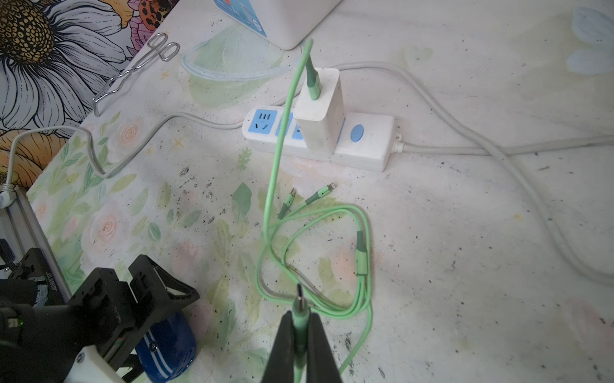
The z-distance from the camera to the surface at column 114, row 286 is 18.7 cm.
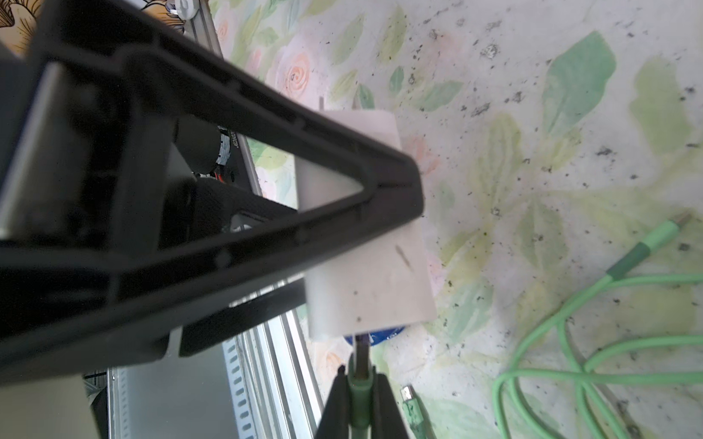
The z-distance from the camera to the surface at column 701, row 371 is 11.5 cm.
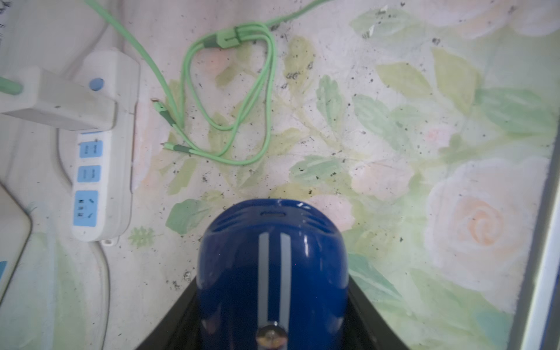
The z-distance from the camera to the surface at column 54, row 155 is 26.5 cm.
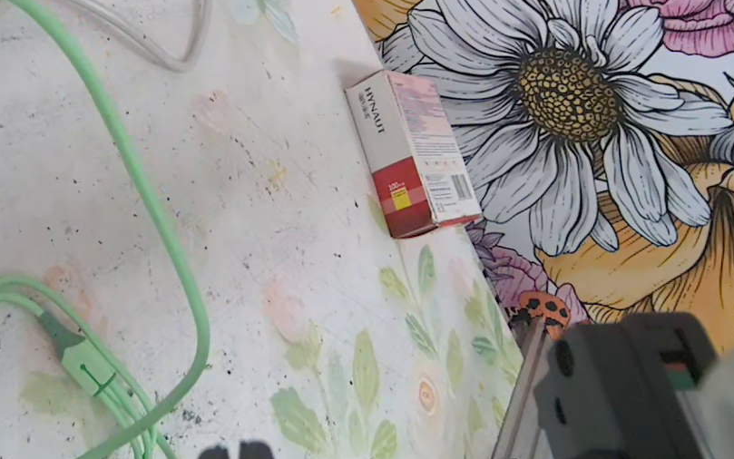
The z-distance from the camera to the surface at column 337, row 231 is 48.0 cm.
